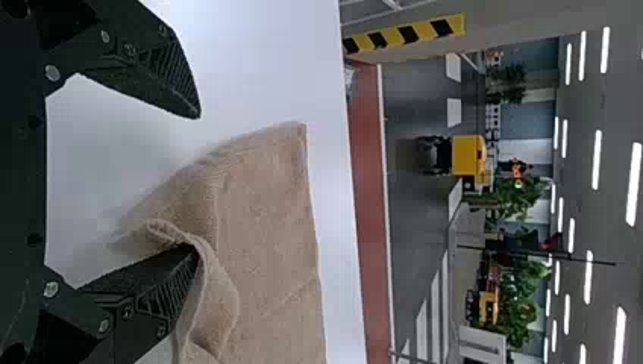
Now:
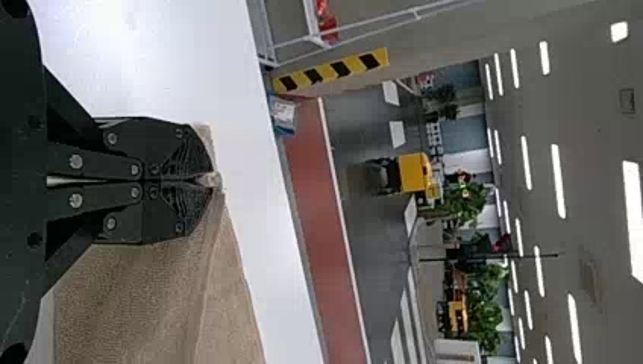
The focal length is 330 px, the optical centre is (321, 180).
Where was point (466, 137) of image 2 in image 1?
[529, 124]
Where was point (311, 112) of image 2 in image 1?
[369, 80]
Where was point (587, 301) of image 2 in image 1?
[639, 317]
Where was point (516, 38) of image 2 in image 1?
[626, 11]
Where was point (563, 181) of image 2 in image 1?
[639, 185]
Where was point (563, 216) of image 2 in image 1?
[631, 224]
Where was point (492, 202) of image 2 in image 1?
[546, 197]
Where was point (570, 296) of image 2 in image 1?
[621, 309]
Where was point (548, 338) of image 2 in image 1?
[584, 347]
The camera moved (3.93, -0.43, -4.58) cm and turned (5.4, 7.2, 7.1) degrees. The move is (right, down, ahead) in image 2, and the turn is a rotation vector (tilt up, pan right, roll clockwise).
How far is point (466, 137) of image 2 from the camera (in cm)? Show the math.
In image 1: (529, 124)
Lens distortion: small
With the camera's turn undone = (529, 124) rotated by (-5.4, -7.2, -7.1) degrees = (467, 137)
Shift in x = 467 - 466 = 1 px, too small to triangulate
Depth by eye ≈ 1307.7 cm
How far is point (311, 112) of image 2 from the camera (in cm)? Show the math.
In image 1: (369, 80)
Lens distortion: small
With the camera's turn undone = (369, 80) rotated by (-5.4, -7.2, -7.1) degrees = (316, 111)
Shift in x = 316 - 311 = 5 px, too small to triangulate
Depth by eye ≈ 288.5 cm
